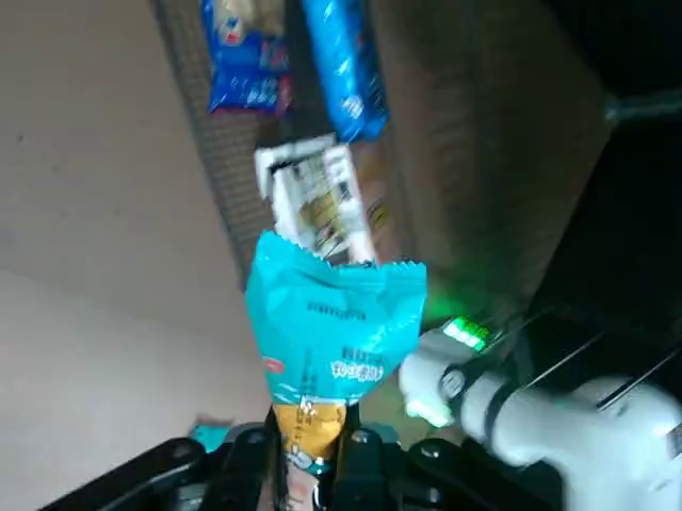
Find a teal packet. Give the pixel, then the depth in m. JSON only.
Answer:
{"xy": [336, 309], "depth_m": 0.104}

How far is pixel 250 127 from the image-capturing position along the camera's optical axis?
53.3cm

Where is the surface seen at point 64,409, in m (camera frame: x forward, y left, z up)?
(0.496, 0.337, -0.185)

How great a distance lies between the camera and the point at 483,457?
2.686 feet

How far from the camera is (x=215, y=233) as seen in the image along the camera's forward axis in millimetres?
540

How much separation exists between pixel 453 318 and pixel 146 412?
19.75 inches

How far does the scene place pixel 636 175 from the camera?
80.7 centimetres

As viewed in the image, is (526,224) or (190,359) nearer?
(190,359)

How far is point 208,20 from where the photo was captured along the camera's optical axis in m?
0.46

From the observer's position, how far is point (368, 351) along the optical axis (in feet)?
0.35

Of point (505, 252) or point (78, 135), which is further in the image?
point (505, 252)

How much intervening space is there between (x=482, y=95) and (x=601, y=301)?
44.2 centimetres

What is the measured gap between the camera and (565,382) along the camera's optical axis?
50.9cm

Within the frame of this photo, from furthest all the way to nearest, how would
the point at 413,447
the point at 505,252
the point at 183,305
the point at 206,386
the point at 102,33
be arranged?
the point at 505,252
the point at 206,386
the point at 183,305
the point at 102,33
the point at 413,447

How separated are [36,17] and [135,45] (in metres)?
0.09

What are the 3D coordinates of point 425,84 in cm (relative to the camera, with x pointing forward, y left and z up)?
(64.5, -13.1, 27.1)

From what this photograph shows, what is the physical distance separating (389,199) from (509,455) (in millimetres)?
386

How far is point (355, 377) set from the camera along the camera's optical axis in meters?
0.11
